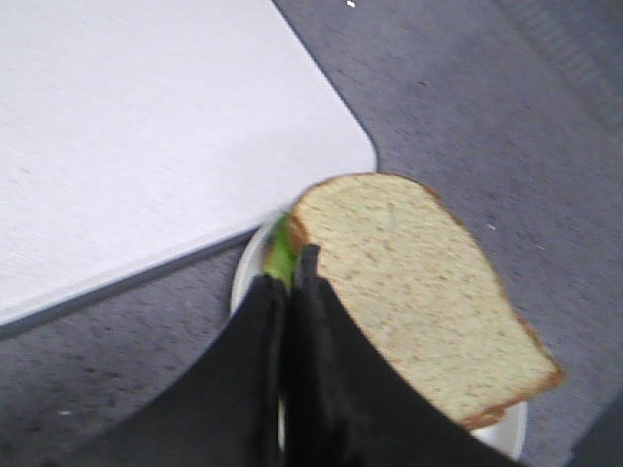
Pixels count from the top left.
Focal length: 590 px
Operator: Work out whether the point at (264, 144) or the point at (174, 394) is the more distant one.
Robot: The point at (264, 144).
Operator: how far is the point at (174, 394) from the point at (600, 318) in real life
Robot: 46.6 cm.
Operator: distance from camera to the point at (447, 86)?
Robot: 53.8 cm.
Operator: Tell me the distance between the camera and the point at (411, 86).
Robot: 51.3 cm.
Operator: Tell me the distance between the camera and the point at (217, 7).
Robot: 43.7 cm.
